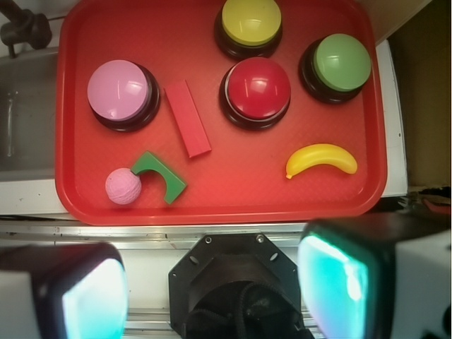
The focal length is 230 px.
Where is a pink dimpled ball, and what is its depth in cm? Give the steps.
Location: (123, 185)
Endpoints: (123, 168), (123, 205)
Apparent span = 205 − 168 = 37 px
Physical span ≈ 4.1 cm
Distance = focal length × physical span ÷ apparent span = 230 × 4.1 ÷ 37 = 25.5 cm
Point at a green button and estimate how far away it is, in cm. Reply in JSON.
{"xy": [340, 63], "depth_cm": 26.4}
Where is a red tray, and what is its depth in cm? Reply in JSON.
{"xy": [233, 201], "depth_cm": 28.5}
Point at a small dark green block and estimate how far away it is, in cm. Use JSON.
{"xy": [164, 173], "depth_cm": 25.8}
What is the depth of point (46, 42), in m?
0.284
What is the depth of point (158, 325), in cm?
27.2
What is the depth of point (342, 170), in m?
0.279
